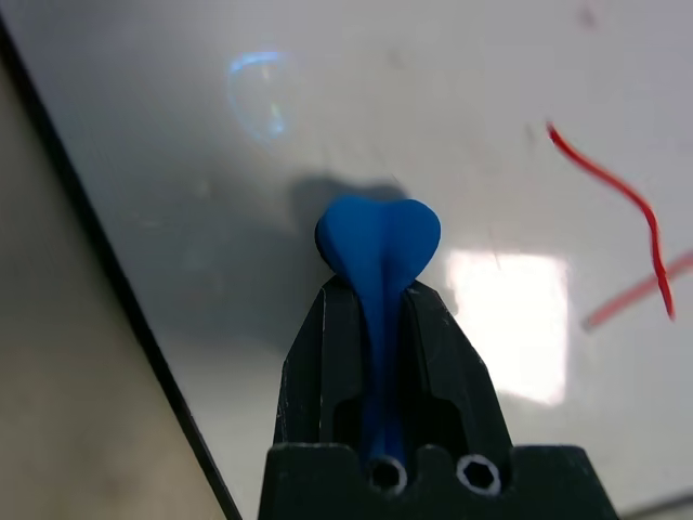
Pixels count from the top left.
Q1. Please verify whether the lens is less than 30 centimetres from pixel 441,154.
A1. Yes

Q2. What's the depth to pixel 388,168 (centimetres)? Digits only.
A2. 12.0

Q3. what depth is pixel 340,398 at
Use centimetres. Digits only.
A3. 7.8

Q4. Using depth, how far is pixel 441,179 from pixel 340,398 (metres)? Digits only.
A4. 0.071

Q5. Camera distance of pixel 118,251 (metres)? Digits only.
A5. 0.122

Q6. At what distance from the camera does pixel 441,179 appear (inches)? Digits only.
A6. 4.8

